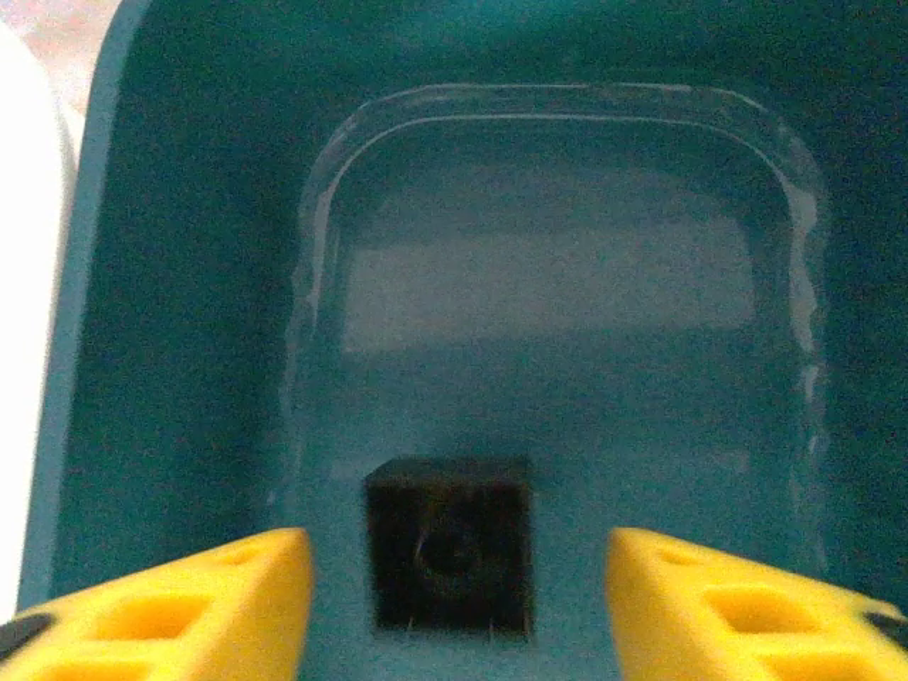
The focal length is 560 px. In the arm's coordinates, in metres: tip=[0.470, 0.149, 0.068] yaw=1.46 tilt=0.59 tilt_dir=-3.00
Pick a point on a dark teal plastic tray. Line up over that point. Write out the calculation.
Dark teal plastic tray: at (632, 287)
Spot straight below the gripper: (476, 527)
Offset right in the image ≈ 0.038 m
Offset up in the image ≈ 0.056 m
Image right, in the arm's axes = (cos(yaw), sin(yaw)) = (cos(1.46), sin(1.46)) = (0.111, 0.994)
Image up, in the arm's axes = (-sin(yaw), cos(yaw)) = (-0.994, 0.111)
Move = offset right × image right + offset up × image up = 0.038 × (0.111, 0.994) + 0.056 × (-0.994, 0.111) = (-0.051, 0.044) m
New position = tip + move = (0.470, 0.149) + (-0.051, 0.044) = (0.419, 0.193) m
Distance to move = √((-0.051)² + 0.044²) = 0.067 m
Already lined up (within 0.02 m)? 0.067 ≥ 0.02, so no
